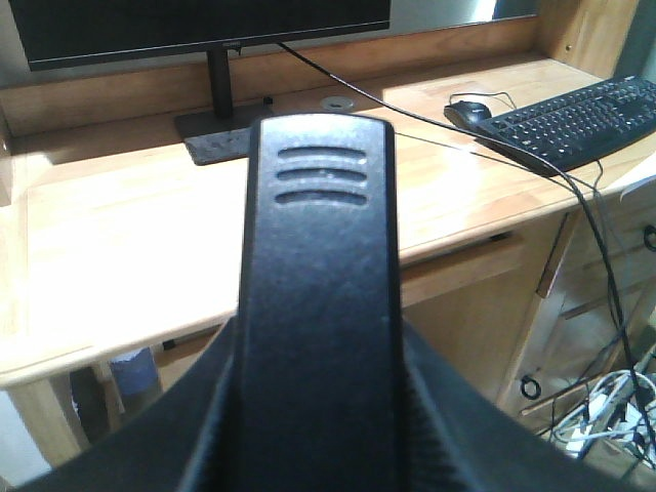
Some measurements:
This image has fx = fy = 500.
**Question:** Say whether the spot at pixel (x=334, y=464) sits closer to the lens than the spot at pixel (x=623, y=90) does.
**Answer:** Yes

**Question:** The spot at pixel (x=47, y=67) is how far from the camera?
**Answer:** Roughly 26.4 in

**Question:** Is the spot at pixel (x=420, y=100) more in the foreground than the spot at pixel (x=283, y=133)?
**Answer:** No

**Question:** camera to the spot at pixel (x=362, y=217) distance pls
**Answer:** Roughly 4.2 in

**Question:** Distance of the spot at pixel (x=399, y=341) from the lens?
**Answer:** Roughly 3.9 in

**Question:** How far would I have to move to get from the spot at pixel (x=283, y=133) to the spot at pixel (x=399, y=341) in a straight line?
**Answer:** Roughly 2.0 in

**Question:** Compute the norm of the vector from the spot at pixel (x=47, y=67) to the spot at pixel (x=334, y=464).
**Answer:** Roughly 28.7 in

